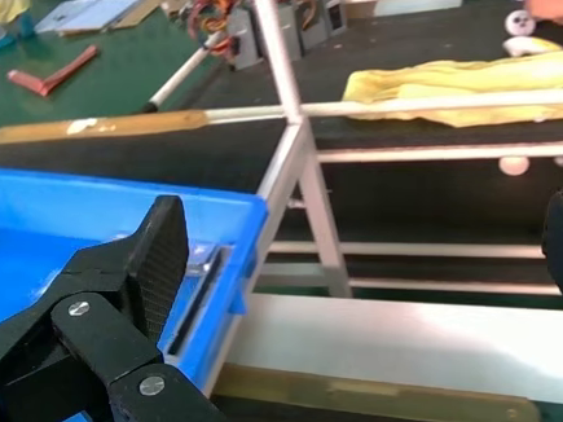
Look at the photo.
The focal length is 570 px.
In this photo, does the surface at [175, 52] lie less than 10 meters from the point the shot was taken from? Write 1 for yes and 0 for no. 1
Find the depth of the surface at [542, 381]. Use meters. 0.625 meters
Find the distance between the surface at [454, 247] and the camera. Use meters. 1.300 meters
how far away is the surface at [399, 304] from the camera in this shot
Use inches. 29.6 inches
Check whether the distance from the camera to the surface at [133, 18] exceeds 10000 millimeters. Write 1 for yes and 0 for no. 0
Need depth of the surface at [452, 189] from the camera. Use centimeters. 149.7 centimeters
